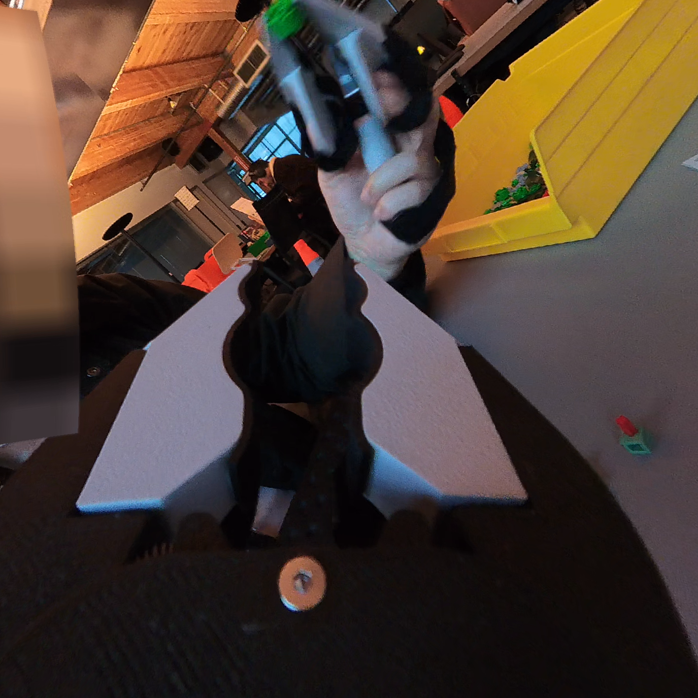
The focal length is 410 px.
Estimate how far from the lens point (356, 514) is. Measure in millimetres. 270 mm
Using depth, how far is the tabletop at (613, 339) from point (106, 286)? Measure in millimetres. 463 mm
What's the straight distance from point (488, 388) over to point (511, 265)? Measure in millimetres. 334 mm
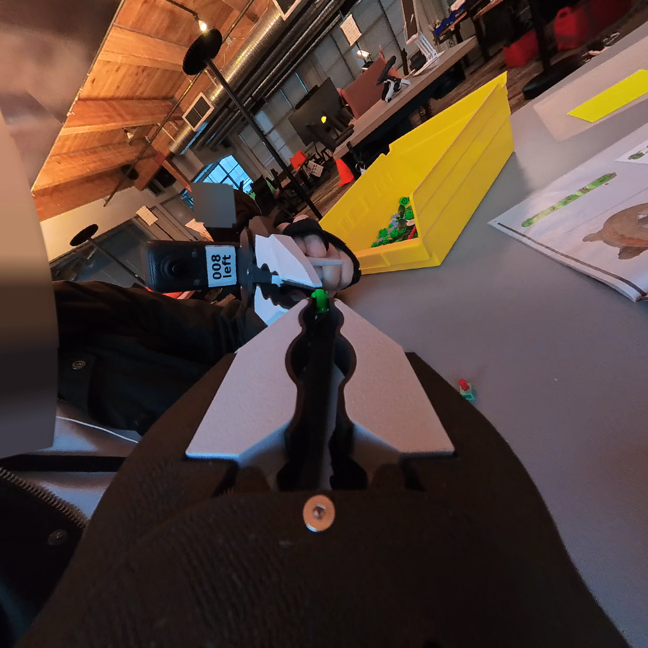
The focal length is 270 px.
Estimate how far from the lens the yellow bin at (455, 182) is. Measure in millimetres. 333 mm
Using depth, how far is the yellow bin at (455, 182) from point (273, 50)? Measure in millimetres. 6697 mm
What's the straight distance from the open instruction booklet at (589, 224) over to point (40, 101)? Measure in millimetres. 4350 mm
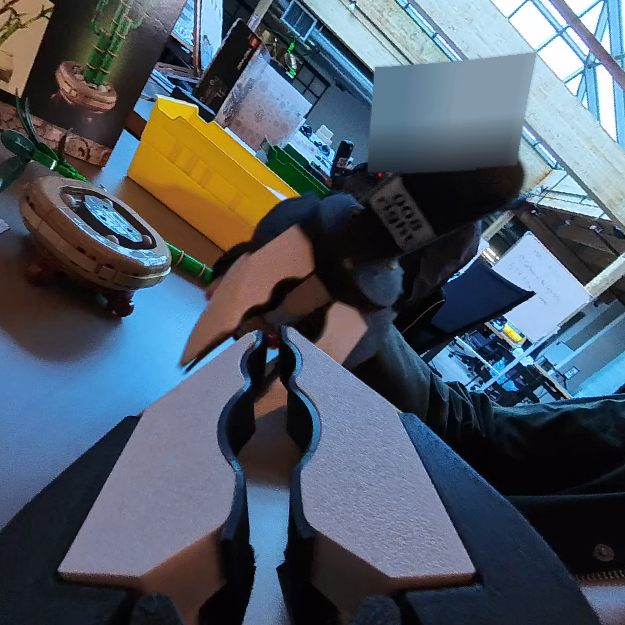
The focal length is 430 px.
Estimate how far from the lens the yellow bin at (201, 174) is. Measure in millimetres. 567 mm
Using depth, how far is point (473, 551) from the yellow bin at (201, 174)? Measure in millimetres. 568 mm
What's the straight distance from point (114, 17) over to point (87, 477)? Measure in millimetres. 499 mm
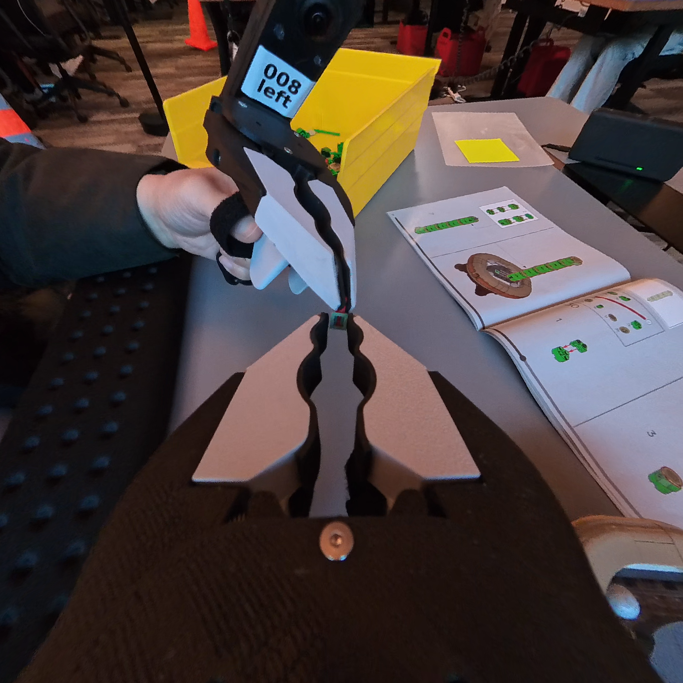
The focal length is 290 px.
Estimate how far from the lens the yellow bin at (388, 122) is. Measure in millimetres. 306 mm
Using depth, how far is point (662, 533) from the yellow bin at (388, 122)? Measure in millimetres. 376 mm
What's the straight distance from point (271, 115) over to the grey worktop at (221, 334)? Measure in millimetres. 170 mm
